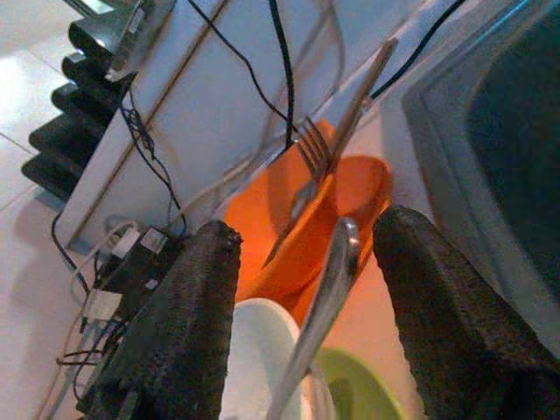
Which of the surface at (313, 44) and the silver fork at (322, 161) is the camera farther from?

surface at (313, 44)

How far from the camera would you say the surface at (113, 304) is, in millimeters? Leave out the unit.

539

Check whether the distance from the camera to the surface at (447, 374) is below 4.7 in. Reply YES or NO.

YES

